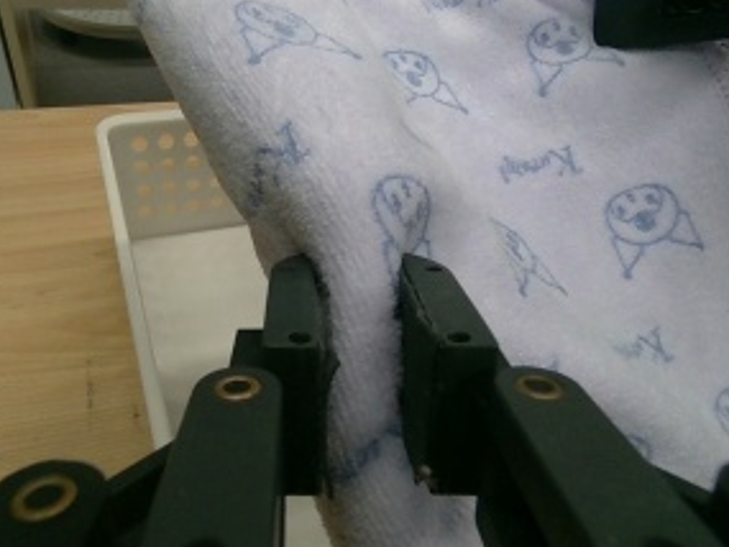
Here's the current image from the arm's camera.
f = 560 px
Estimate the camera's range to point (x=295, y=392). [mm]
77 millimeters

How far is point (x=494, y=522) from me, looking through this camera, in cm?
7.9 centimeters

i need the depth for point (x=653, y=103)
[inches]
7.1 inches

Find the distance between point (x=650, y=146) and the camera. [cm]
18.2 centimeters

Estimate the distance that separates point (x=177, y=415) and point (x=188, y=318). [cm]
6.1 centimeters

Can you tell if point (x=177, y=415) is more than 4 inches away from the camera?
yep

